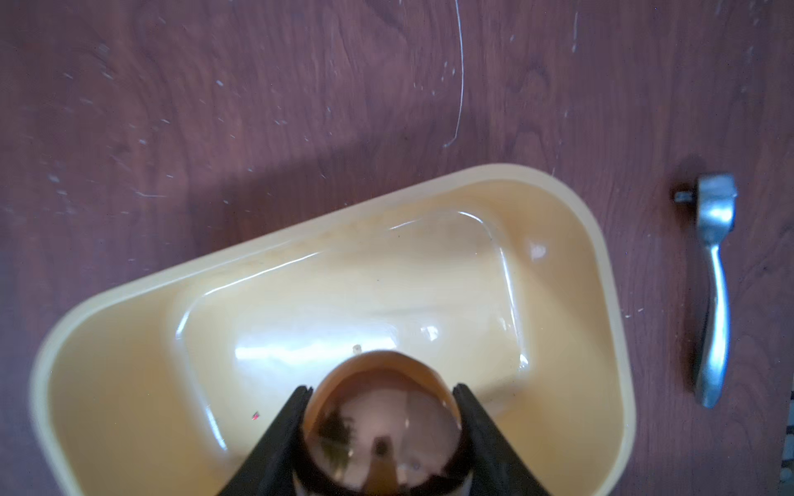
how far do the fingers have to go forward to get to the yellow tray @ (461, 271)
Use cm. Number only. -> 8.8
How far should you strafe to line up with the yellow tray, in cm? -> right: 4.8
